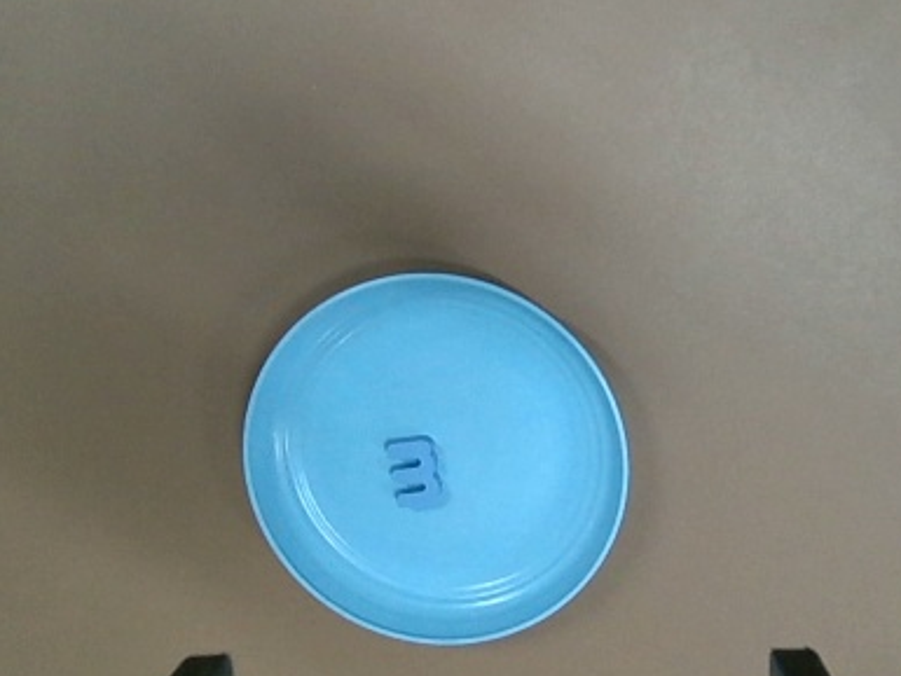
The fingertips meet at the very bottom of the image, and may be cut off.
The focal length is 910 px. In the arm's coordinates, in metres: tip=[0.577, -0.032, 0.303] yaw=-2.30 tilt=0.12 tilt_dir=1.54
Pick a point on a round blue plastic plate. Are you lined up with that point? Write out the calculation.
Round blue plastic plate: pixel (436, 436)
Going straight down, the gripper lands at: (590, 337)
Error right in the image: about -0.080 m
Error up in the image: about -0.051 m
Image right, in the arm's axes = (cos(yaw), sin(yaw)) = (cos(-2.30), sin(-2.30)) = (-0.666, -0.746)
Image up, in the arm's axes = (-sin(yaw), cos(yaw)) = (0.746, -0.666)
Move = error right * image right + error up * image up = -0.080 * (-0.666, -0.746) + (-0.051) * (0.746, -0.666) = (0.015, 0.094) m
Goal = tip + move = (0.577, -0.032) + (0.015, 0.094) = (0.592, 0.062) m
Length of the move = sqrt(0.015^2 + 0.094^2) = 0.095 m
Lined up (within 0.02 m)? 0.095 >= 0.02, so no
